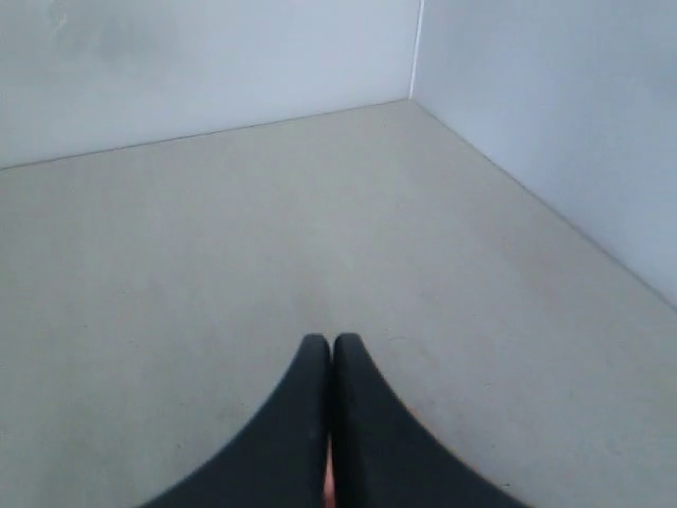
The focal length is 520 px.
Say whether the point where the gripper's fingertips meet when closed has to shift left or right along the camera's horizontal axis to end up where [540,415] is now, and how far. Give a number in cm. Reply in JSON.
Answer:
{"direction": "right", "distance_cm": 14.5}

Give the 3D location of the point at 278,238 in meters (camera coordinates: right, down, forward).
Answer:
(-0.059, 0.007, 0.527)

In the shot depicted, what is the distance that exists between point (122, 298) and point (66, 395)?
0.097 meters

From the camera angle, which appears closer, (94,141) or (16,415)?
(16,415)

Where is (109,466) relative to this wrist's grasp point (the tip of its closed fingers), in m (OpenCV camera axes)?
(-0.146, 0.120, 0.220)

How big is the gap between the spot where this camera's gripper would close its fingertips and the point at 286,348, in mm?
306

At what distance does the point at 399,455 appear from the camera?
0.236 ft

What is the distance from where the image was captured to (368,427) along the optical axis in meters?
0.080

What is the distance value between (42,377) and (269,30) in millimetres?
453

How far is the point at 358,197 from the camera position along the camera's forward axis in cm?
59.0

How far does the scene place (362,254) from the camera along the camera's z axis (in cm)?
51.0

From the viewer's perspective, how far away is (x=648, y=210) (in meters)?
0.474

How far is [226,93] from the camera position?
26.32 inches

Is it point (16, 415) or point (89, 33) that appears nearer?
point (16, 415)

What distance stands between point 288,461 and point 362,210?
0.504 m

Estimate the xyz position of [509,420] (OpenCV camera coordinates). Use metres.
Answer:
(0.122, 0.134, 0.371)

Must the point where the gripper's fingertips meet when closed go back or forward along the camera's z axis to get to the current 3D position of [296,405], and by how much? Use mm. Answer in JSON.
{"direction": "back", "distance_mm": 35}

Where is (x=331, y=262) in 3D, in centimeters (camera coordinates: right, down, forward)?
(-0.5, 3.0, 49.9)

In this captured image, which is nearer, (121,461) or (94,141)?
(121,461)

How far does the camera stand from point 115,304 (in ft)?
1.484

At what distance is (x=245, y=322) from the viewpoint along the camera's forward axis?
439 mm

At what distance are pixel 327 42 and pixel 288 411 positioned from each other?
65.8cm

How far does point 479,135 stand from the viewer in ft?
2.203

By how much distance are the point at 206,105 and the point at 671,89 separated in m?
0.501

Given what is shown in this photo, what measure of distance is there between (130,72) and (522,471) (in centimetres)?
55.8

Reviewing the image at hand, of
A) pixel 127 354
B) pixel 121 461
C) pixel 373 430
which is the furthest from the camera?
pixel 127 354

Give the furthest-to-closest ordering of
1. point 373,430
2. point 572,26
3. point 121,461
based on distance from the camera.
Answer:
point 572,26 > point 121,461 > point 373,430
